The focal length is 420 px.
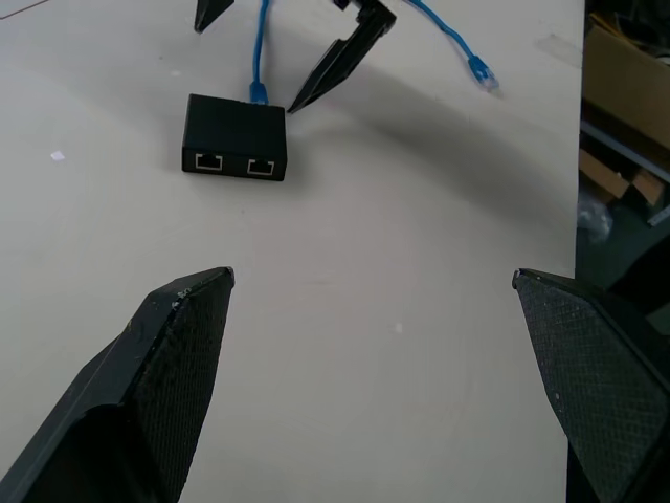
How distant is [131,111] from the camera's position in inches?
8.32

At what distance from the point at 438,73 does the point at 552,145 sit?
104 millimetres

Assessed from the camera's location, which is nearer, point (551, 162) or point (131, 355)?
point (131, 355)

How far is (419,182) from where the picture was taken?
244 mm

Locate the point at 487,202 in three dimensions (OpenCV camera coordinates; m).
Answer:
(0.093, -0.031, 0.252)

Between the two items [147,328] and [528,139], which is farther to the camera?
[528,139]

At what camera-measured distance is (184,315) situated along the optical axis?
0.072m

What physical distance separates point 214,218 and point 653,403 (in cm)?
16.9

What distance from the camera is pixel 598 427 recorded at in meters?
0.069

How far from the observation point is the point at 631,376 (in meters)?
0.062

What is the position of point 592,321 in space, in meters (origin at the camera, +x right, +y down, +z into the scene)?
(0.045, 0.012, 0.072)

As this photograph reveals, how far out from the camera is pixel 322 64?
0.229 meters

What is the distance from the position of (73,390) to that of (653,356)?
8.6 cm

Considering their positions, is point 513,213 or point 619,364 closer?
point 619,364

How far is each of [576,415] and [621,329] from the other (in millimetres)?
20

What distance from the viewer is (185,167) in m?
0.198

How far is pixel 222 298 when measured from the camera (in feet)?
0.295
